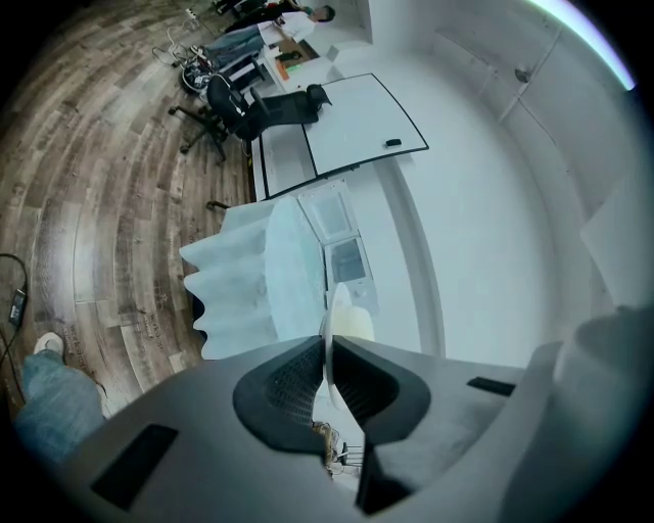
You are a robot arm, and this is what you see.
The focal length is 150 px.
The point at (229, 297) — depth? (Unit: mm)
about 389 mm

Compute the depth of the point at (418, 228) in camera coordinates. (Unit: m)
about 1.129 m

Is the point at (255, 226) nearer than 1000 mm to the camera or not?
yes

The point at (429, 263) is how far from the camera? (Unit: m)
about 1.080 m

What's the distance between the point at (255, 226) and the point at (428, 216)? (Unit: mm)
about 1184 mm

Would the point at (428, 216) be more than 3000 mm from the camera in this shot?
no

